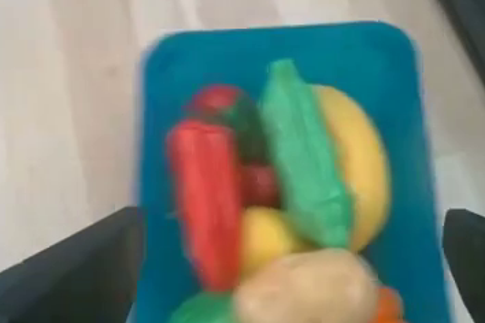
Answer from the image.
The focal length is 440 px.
Q1. Is the red pepper at pixel (202, 147) the wrong answer to 'which is more to the left in this image, the red pepper at pixel (202, 147) or the tan potato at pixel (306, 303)?'
A1. No

Q2. To move the view from the red pepper at pixel (202, 147) over to the green pod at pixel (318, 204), should the frame pan right or left?
A2. Right

Q3. Which side of the gripper, from the camera's view, would an incorrect description put the yellow banana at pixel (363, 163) on, left or right?
A3. Left

Q4. Would you need to add to the yellow banana's x-coordinate to reach the centre's x?
A4. No

